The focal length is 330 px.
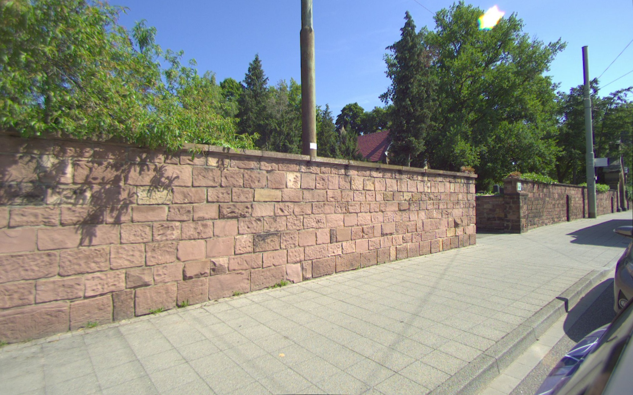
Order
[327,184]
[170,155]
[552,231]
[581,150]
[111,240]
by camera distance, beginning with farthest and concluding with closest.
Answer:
[581,150] → [552,231] → [327,184] → [170,155] → [111,240]

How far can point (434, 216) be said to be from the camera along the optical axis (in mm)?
7822

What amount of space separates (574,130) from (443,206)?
3113 cm

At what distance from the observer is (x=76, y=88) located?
11.6 feet

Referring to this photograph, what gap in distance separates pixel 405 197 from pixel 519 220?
26.7 ft

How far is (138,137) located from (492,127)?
32.8 m

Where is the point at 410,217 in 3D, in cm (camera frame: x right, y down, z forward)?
(217, 49, 722)

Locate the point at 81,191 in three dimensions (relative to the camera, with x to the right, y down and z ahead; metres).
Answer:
(-2.35, -0.02, 3.33)

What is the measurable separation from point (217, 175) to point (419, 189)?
4.85 m

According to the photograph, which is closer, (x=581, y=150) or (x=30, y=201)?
(x=30, y=201)

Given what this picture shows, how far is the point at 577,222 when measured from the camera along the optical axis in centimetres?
1614

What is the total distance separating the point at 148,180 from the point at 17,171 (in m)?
1.12

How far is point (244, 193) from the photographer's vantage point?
454 centimetres

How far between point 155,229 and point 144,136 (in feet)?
3.39

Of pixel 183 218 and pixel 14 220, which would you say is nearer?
pixel 14 220

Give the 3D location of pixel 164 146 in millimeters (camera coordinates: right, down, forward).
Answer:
(-1732, -528, 3822)

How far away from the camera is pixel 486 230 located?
13.3 meters

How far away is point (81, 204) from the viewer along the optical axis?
3.34 meters

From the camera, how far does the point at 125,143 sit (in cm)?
361

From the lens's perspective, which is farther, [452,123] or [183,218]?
[452,123]

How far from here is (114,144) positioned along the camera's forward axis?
11.6 ft

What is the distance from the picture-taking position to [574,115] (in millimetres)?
31750

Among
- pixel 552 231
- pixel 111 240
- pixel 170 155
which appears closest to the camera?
pixel 111 240
